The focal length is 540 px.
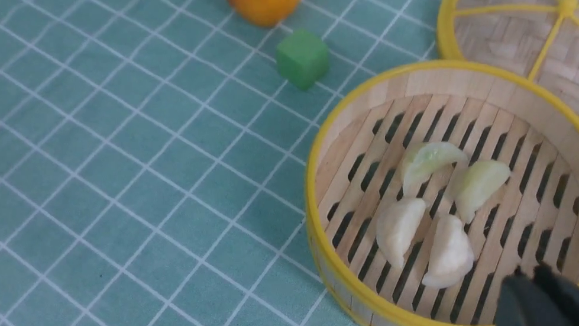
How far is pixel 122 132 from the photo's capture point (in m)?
0.519

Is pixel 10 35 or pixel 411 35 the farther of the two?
pixel 10 35

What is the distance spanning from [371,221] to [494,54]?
8.29 inches

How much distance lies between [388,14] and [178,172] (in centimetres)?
27.5

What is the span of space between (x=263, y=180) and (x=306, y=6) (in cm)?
21.7

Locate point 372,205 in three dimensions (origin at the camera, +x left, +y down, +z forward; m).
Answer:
(-0.066, 0.034, 0.422)

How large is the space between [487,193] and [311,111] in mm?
183

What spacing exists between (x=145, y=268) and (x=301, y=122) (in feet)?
0.624

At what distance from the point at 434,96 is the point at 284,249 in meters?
0.188

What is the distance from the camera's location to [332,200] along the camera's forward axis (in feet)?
1.393

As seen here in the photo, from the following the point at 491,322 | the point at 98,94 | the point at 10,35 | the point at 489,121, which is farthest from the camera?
the point at 10,35

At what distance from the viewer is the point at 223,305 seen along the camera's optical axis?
0.420m

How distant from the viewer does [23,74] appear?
0.568m

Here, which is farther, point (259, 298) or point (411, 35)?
point (411, 35)

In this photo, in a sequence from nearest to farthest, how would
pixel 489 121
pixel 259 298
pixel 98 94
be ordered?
pixel 259 298 → pixel 489 121 → pixel 98 94

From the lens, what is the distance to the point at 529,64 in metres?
0.483

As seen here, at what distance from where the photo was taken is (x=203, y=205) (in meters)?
0.470

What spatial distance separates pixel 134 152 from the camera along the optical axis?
0.505 meters

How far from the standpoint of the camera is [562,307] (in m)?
0.092

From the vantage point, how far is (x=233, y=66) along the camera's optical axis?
551mm

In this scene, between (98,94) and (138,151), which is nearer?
(138,151)

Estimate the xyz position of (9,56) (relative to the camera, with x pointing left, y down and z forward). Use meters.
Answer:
(0.290, -0.110, 0.583)

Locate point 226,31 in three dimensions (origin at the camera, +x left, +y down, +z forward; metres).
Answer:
(0.066, -0.138, 0.577)
